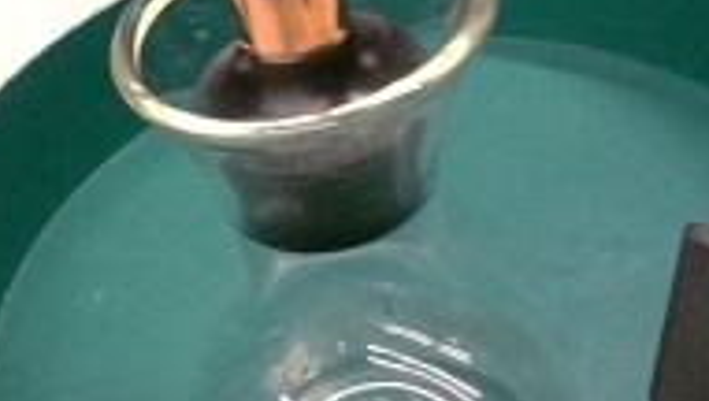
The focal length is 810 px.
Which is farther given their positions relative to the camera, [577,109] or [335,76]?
[577,109]

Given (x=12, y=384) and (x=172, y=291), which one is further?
(x=172, y=291)

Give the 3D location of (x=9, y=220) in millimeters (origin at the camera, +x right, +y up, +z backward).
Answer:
(-123, -7, -273)

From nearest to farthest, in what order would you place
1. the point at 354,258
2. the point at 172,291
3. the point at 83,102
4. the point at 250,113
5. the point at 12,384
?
1. the point at 250,113
2. the point at 354,258
3. the point at 12,384
4. the point at 172,291
5. the point at 83,102

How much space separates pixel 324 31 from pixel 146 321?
0.578 feet

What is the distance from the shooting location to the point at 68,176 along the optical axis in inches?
11.80

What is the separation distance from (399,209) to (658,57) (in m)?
0.207

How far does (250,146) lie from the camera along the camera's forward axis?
101 mm

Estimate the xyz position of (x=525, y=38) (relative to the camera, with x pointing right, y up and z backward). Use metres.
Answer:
(0.064, 0.063, -0.330)

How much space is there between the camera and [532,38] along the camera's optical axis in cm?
32.8

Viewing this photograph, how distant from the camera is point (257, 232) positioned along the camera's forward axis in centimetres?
12.6

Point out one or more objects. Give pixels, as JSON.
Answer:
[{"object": "small glass cup", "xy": [306, 64]}]

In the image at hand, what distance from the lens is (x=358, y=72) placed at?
108 millimetres

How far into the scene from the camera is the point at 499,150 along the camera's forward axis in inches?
11.53

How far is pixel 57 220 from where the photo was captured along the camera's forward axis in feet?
0.966

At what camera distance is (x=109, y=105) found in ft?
1.011

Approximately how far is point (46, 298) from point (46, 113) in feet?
0.224
